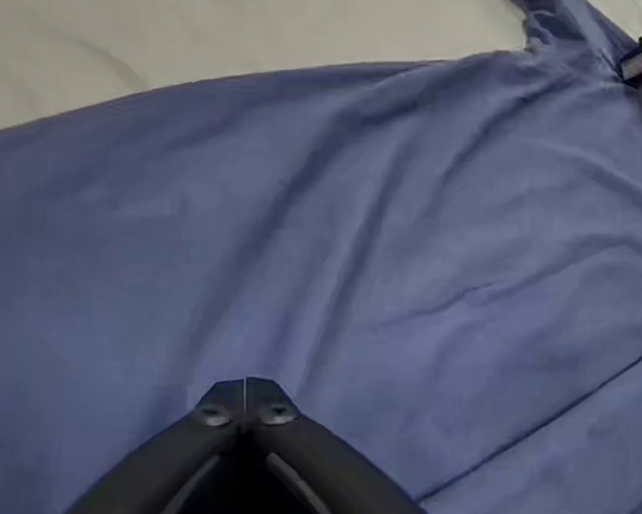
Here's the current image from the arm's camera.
In this image, the depth of the spot at pixel (290, 445) is roughly 8.2 centimetres.
Of the spot at pixel (570, 172) and the spot at pixel (40, 19), the lower depth value goes to the spot at pixel (40, 19).
The spot at pixel (533, 473) lies at roughly 19.6 centimetres from the camera.
The camera sees the spot at pixel (589, 395) at a depth of 22.0 centimetres.
Relative to the camera, the spot at pixel (436, 77) sits at a depth of 27.2 centimetres.
The camera sees the spot at pixel (426, 79) at a depth of 26.9 centimetres.
